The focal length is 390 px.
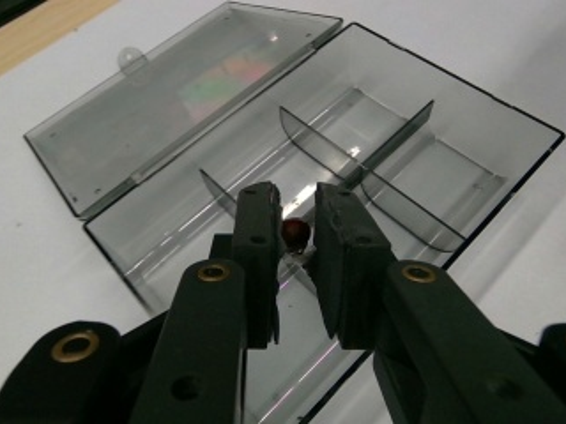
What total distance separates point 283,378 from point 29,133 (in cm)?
23.3

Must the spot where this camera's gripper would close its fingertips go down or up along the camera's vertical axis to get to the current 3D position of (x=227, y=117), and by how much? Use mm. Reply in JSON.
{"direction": "up", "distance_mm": 51}

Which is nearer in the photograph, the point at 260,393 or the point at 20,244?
the point at 260,393

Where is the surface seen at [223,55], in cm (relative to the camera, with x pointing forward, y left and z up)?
(28.0, 4.4, 11.5)

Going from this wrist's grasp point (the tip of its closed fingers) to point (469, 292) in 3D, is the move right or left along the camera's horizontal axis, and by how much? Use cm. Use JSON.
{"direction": "right", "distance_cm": 8.5}

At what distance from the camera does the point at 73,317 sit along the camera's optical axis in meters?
0.19

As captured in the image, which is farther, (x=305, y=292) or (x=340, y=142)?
(x=340, y=142)

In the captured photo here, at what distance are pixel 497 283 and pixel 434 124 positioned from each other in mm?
96

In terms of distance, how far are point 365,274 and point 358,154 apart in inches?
6.31

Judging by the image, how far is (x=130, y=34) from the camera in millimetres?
300

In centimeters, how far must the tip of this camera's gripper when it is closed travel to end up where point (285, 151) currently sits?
12.9

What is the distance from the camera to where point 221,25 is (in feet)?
0.97

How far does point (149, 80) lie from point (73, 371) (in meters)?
0.26

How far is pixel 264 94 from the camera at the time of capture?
20.7 cm

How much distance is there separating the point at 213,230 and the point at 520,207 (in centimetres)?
16.6

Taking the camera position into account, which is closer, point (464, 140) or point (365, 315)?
point (365, 315)

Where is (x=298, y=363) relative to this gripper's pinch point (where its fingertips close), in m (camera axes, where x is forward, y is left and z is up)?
(0.066, -0.002, -0.068)

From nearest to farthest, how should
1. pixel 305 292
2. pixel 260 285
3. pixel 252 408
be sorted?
pixel 260 285 < pixel 252 408 < pixel 305 292

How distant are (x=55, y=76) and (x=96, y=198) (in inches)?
4.95

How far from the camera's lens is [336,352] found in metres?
0.18

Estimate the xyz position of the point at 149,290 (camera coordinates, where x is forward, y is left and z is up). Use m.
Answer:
(0.198, 0.070, -0.041)

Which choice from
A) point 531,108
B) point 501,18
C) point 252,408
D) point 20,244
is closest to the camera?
point 252,408

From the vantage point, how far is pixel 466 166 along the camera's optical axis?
22.2 cm

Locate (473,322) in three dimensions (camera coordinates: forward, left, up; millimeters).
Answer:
(61, -30, -17)

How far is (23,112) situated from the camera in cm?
26.7

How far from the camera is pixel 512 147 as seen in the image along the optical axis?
20.1 cm

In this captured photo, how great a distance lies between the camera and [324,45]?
214 mm
